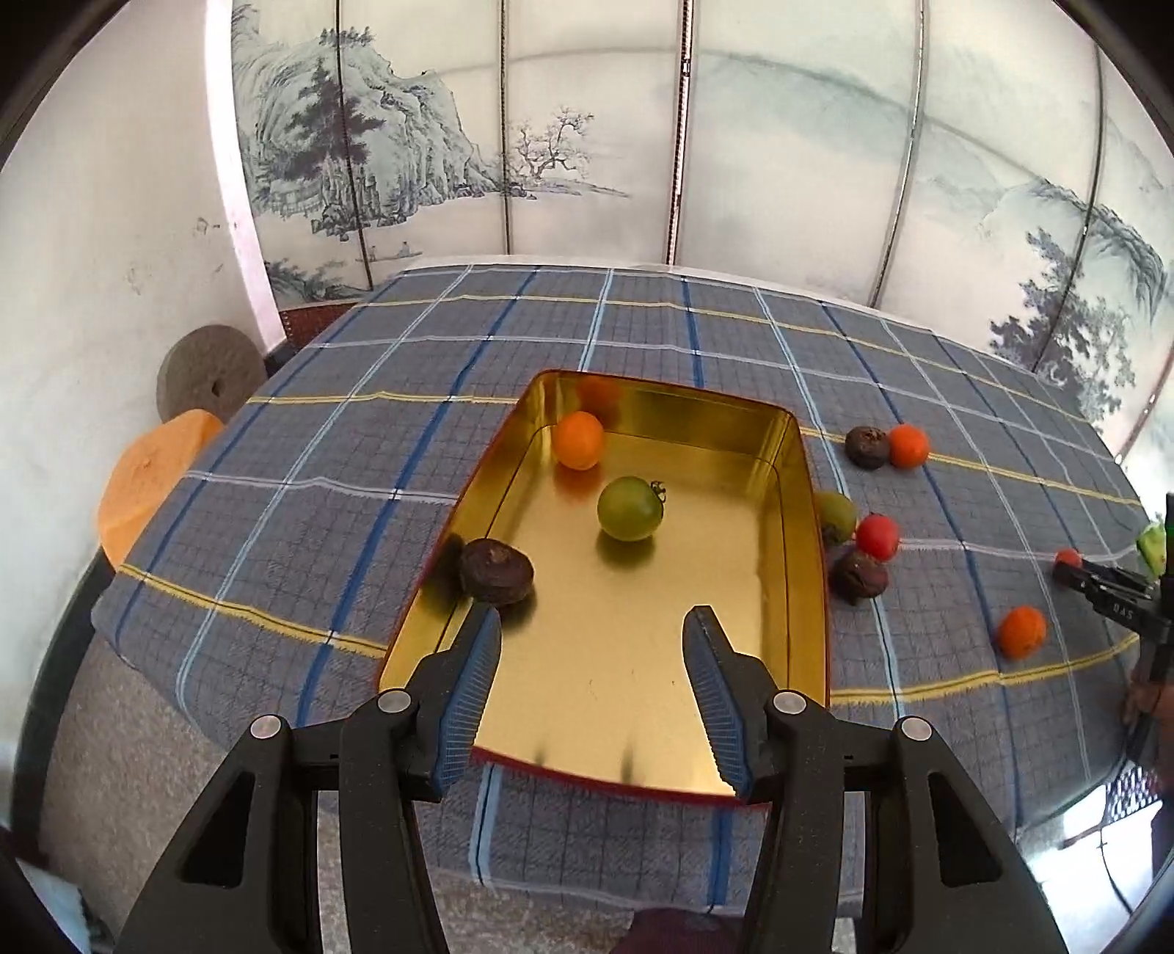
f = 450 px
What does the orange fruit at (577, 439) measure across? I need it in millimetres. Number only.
32
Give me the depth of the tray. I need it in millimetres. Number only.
197
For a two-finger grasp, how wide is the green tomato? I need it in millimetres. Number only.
36
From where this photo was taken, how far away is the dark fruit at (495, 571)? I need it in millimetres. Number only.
213
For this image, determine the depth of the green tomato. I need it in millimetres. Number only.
239
